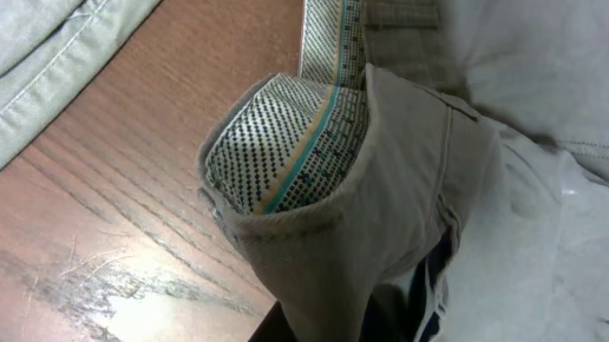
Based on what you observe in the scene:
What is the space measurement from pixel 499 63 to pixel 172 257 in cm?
21.6

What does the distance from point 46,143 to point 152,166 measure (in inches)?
1.93

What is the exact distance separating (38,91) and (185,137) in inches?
2.65

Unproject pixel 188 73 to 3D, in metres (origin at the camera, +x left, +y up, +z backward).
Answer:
(0.059, 0.050, -0.199)

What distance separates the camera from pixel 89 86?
7.57 inches

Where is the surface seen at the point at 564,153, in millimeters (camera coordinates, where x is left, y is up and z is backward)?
(-162, 11, -227)

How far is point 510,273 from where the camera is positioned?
0.739 feet

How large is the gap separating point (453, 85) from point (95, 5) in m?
0.19

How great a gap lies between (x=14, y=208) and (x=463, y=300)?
239mm

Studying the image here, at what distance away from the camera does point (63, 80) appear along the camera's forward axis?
185mm

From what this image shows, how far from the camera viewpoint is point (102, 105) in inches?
7.60

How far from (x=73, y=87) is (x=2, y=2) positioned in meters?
0.04

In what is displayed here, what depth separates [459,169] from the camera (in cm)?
21.1

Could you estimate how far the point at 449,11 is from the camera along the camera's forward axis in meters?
0.22

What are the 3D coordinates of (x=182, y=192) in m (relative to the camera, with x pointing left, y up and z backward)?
(0.062, -0.011, -0.198)

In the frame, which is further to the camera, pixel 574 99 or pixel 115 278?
pixel 574 99

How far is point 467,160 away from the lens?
0.21m

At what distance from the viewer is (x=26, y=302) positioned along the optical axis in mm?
188

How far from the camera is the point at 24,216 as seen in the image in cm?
18.8

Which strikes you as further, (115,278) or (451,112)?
(451,112)
